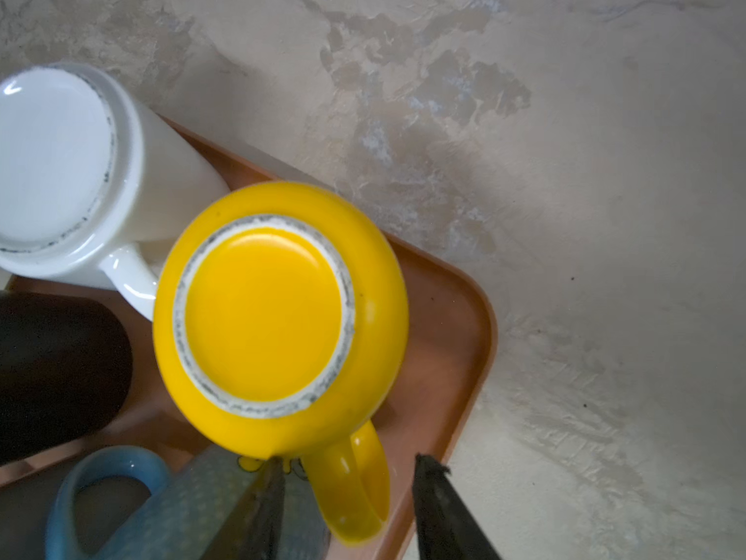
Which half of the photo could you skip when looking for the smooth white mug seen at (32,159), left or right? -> right
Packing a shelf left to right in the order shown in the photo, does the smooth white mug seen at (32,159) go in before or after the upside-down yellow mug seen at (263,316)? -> before
